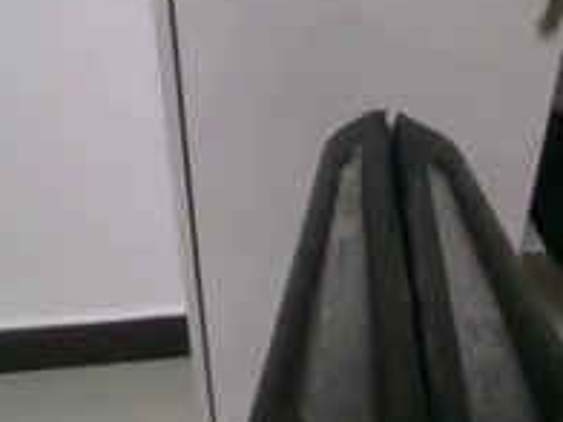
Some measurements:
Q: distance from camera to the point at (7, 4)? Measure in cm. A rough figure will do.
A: The point at (7, 4) sits about 87 cm away.
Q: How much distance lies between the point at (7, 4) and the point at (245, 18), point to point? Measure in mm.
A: approx 391 mm
